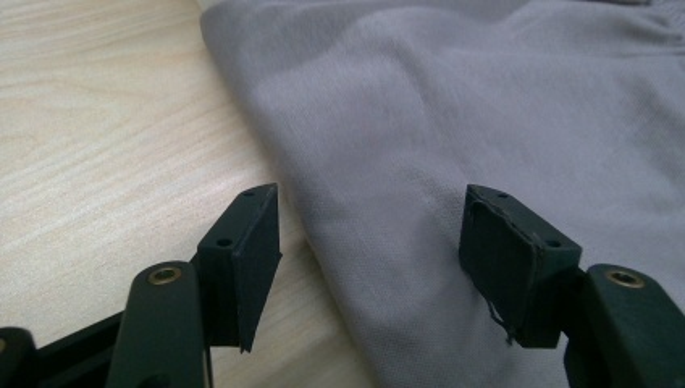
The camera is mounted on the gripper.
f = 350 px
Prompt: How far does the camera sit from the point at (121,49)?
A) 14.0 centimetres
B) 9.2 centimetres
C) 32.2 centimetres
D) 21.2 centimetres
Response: A

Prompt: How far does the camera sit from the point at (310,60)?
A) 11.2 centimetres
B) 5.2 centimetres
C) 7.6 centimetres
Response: A

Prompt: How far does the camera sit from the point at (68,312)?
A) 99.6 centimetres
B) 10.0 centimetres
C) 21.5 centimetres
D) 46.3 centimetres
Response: B

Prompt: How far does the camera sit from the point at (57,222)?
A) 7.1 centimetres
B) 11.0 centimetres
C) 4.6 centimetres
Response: B

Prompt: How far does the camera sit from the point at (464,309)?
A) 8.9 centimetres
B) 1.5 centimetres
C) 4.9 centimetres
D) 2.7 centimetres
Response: A

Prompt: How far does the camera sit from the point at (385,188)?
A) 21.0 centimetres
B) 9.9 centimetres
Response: B

